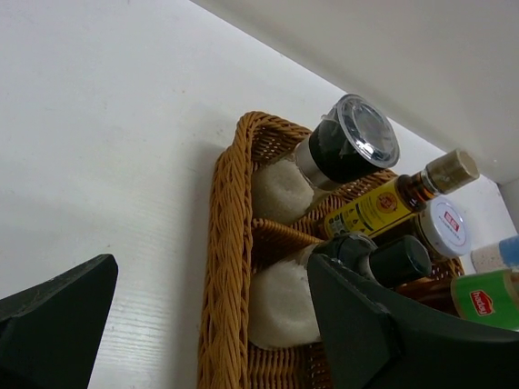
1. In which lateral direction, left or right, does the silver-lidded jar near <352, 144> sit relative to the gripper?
right
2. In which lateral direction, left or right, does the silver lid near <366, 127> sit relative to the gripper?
right
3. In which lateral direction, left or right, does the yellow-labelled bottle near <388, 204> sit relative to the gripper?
right
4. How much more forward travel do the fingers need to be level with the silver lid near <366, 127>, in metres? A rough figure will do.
0.13 metres
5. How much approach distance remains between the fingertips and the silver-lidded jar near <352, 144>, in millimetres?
111 millimetres
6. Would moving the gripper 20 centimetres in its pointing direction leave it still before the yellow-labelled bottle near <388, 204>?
no
